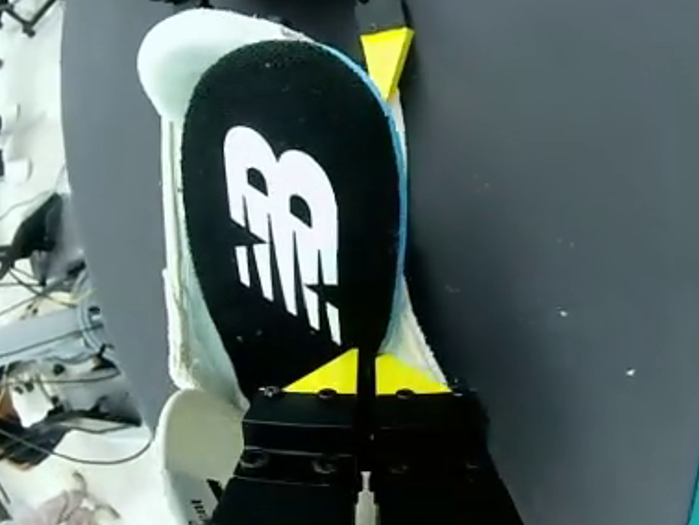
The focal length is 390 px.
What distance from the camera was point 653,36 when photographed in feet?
0.46

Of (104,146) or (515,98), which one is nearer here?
(515,98)

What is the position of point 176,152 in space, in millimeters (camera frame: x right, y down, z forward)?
(-66, -40, 134)

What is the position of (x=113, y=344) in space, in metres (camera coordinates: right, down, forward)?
(-0.192, 0.073, 0.274)

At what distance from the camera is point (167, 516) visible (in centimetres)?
144.2

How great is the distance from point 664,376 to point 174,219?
0.27 meters

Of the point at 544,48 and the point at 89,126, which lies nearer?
the point at 544,48

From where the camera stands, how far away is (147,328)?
10.18 inches

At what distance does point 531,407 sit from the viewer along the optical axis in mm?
195

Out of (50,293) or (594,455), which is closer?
(594,455)

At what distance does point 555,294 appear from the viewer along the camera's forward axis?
183mm

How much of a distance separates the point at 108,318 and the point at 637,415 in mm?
379

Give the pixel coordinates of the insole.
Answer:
(294, 222)

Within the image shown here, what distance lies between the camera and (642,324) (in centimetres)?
17.1

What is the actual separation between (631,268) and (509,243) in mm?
72

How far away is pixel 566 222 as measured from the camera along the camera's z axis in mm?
176

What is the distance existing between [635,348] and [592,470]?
87mm

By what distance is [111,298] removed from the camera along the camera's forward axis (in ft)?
0.87
